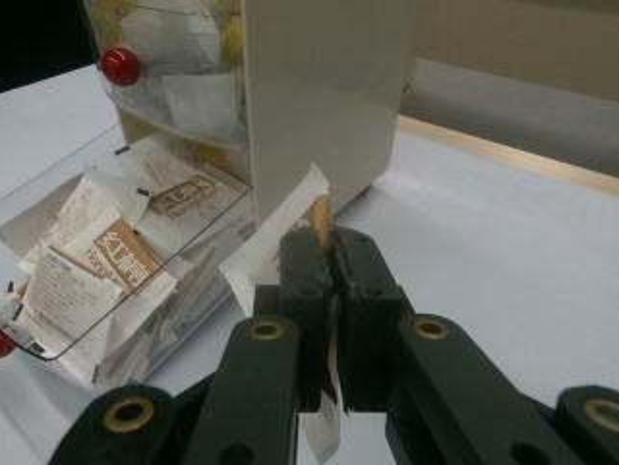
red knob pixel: column 120, row 64
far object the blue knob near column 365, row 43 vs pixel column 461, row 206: Not in this picture.
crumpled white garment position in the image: Crumpled white garment not visible.
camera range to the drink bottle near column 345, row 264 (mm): Not in frame.
